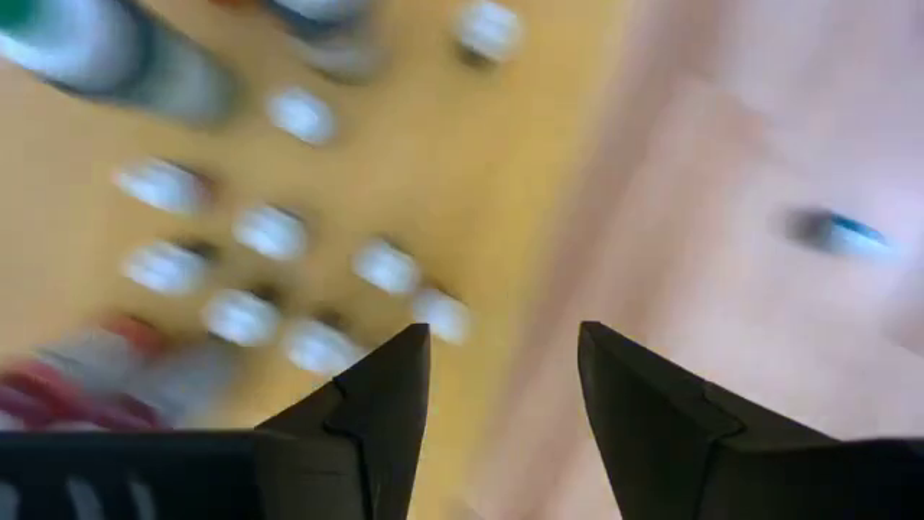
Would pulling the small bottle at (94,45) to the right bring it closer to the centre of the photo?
yes
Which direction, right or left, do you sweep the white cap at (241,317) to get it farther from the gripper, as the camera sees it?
left
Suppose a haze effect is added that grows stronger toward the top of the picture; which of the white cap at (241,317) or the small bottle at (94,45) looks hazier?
the small bottle
